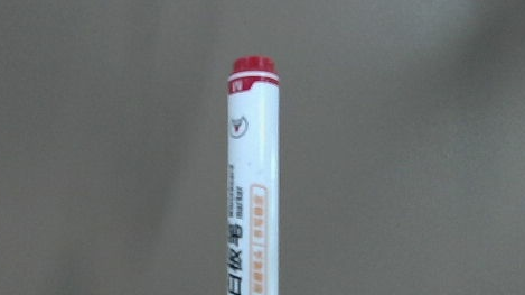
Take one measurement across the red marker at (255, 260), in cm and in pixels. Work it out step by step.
Real size: about 1.4 cm
Opposite edges: (227, 261), (278, 260)
Size in pixels = sqrt((278 - 227)^2 + (261 - 260)^2) = 51 px
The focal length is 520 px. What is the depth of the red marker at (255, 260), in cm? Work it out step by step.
Depth = focal length * real size / size in pixels = 520 * 1.4 / 51 = 14.3 cm
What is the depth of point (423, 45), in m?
0.30
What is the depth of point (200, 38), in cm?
29.1
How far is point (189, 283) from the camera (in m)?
0.28
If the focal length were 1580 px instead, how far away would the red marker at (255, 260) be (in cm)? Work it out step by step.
Depth = focal length * real size / size in pixels = 1580 * 1.4 / 51 = 43.4 cm
